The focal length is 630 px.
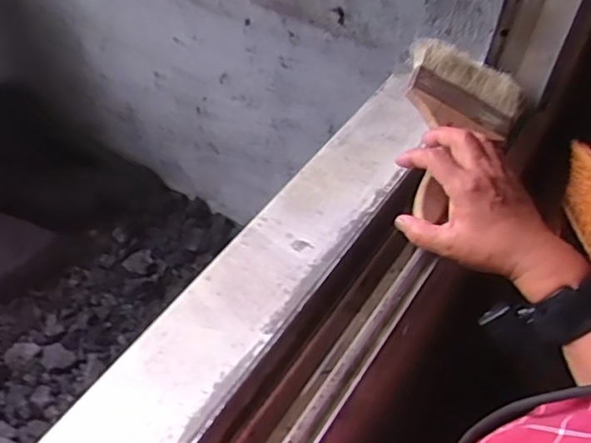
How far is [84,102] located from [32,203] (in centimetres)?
30.1

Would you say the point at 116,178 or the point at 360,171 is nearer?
the point at 360,171

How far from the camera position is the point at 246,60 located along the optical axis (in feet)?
4.06

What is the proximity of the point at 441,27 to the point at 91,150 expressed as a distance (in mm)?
1289

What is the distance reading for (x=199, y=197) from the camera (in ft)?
5.47

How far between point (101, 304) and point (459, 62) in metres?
1.10

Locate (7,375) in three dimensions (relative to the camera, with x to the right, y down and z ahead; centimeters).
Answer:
(-60.7, 32.4, 133.2)

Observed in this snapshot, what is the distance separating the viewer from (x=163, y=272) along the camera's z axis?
5.029 ft

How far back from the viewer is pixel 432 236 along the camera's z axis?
1.726 ft

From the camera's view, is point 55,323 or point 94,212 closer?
point 55,323

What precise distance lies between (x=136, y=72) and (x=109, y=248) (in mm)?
441

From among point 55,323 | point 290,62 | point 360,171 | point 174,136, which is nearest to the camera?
point 360,171

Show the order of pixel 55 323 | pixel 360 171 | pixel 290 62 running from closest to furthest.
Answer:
pixel 360 171 < pixel 290 62 < pixel 55 323

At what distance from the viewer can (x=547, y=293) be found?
0.48 meters

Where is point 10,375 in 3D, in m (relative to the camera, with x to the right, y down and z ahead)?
(-0.602, 0.326, 1.334)

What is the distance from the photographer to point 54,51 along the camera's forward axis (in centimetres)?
160.2

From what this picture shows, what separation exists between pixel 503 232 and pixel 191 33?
979 mm

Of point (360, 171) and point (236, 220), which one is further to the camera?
point (236, 220)

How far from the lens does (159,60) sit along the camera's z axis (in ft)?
4.70

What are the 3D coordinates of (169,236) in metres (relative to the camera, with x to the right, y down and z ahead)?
(-0.335, 0.039, 1.675)

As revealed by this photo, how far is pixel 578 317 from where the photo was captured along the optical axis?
475mm

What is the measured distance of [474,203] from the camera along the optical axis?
0.51 meters

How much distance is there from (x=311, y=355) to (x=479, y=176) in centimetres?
19.7
